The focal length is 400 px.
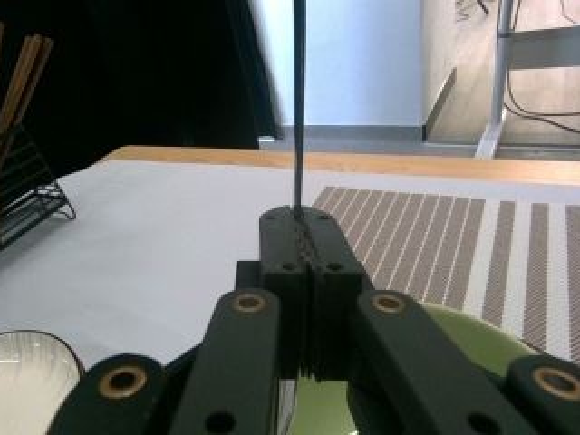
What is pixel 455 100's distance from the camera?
2.097 m

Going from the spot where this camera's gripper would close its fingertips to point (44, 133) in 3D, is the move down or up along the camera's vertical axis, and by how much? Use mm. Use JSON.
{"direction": "up", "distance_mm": 280}

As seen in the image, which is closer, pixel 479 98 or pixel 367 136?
pixel 367 136

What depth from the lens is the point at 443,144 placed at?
175.6 cm

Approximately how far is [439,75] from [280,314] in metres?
2.133

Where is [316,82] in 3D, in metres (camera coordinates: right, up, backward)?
(0.121, 0.638, -1.872)

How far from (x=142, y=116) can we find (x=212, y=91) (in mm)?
300

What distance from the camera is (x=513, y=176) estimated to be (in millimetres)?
408

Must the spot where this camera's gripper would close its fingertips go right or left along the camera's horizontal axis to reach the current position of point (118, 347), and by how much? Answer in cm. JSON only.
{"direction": "left", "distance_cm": 13.1}

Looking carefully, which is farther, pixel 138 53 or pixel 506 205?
pixel 138 53

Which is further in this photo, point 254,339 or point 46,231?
point 46,231

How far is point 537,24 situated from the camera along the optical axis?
2610mm

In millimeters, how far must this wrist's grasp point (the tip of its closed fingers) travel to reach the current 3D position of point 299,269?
29

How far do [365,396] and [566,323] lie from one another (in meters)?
0.232

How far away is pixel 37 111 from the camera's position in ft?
3.873

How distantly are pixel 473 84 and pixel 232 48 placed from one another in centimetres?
146.7

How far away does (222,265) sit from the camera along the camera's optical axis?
35.1cm

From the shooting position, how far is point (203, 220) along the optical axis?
1.376ft

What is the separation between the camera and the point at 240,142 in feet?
5.406

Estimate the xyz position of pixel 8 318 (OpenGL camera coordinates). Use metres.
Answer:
(-0.261, -0.093, -0.343)

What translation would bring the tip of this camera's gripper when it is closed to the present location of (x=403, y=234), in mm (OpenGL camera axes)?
(94, -8, -227)

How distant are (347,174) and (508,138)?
154.9 centimetres

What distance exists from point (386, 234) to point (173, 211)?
0.242 metres

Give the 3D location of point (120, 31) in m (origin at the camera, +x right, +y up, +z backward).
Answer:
(-0.619, 0.679, -1.385)

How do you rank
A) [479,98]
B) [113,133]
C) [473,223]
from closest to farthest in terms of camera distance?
[473,223] → [113,133] → [479,98]

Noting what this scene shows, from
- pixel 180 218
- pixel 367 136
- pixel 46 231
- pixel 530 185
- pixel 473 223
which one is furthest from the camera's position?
pixel 367 136

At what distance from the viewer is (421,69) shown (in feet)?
5.396
